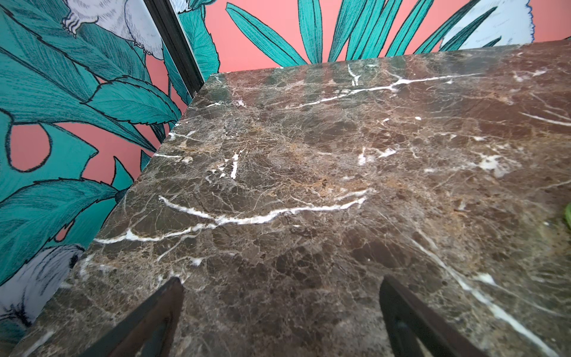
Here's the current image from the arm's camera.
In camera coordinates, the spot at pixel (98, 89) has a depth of 27.2cm.
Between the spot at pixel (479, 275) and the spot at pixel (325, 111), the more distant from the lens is the spot at pixel (325, 111).
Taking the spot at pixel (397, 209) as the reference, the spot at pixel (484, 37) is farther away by 14.9cm.
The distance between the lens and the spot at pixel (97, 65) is 27.1cm.
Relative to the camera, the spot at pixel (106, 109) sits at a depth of 28.3cm.
